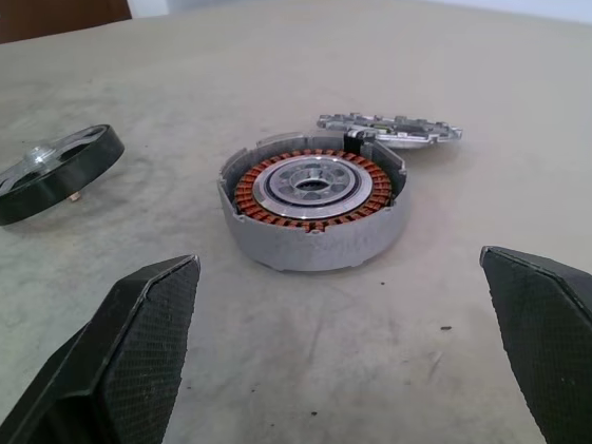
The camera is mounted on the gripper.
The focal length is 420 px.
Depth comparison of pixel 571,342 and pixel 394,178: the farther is pixel 394,178.
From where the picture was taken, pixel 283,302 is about 17.0 cm away.
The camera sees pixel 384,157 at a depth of 21.9 cm.
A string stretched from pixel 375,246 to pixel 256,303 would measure 5.6 cm.
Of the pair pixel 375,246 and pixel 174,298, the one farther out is pixel 375,246.
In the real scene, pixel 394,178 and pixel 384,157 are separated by 1.5 cm, point to point.
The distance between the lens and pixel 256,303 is 17.1 cm.
